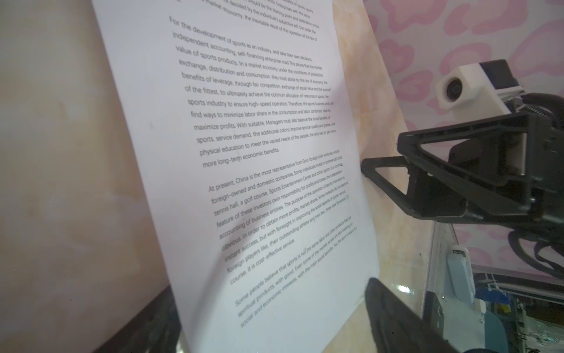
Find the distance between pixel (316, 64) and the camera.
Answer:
Its depth is about 18.6 centimeters.
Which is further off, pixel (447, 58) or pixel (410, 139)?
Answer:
It's pixel (447, 58).
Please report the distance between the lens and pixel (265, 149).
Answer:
Its depth is about 13.8 centimeters.
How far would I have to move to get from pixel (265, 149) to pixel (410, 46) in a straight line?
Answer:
That's roughly 35.1 centimeters.
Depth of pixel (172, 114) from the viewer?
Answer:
10.2 centimeters.
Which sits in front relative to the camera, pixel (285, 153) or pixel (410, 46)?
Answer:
It looks like pixel (285, 153) is nearer.
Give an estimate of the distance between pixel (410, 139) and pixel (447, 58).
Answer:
They're about 27.5 centimeters apart.
